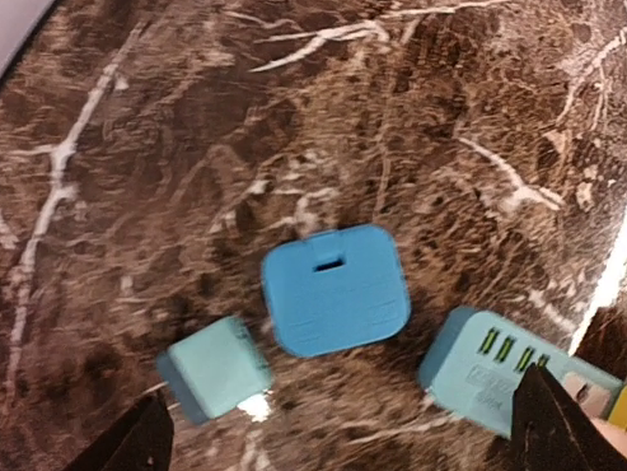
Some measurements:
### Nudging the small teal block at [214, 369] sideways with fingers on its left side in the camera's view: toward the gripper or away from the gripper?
toward the gripper

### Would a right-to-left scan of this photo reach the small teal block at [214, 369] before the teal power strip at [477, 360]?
no

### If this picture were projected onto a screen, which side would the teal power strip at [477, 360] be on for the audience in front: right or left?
right

